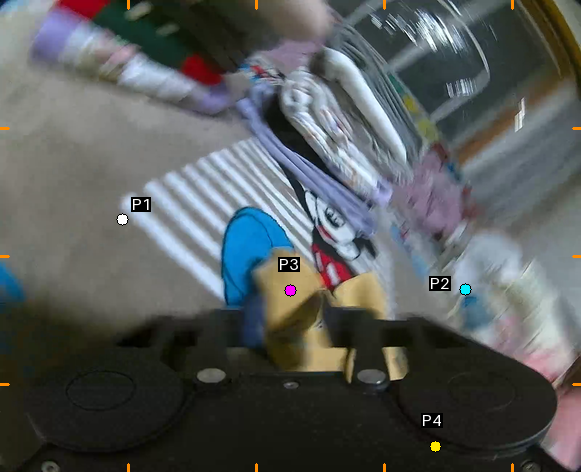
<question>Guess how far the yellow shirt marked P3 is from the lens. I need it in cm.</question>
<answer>14.8</answer>
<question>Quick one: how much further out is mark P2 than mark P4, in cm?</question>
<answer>89.0</answer>
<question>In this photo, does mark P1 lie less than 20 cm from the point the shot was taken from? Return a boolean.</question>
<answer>true</answer>
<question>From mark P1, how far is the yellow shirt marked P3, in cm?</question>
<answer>10.2</answer>
